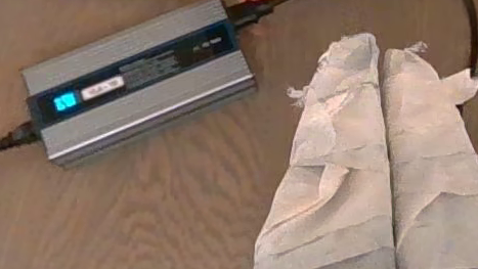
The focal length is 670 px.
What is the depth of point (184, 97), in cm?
70.4
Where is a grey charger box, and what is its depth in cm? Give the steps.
Position in the image: (160, 72)
Edge pixels: (34, 122), (237, 41)
Size in the image = sqrt((237 - 34)**2 + (122 - 41)**2) = 219 px
True size ~ 22.6 cm
Depth = focal length * true size / size in the image = 670 * 22.6 / 219 = 69.1 cm
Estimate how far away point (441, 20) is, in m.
0.79
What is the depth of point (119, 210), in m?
0.73
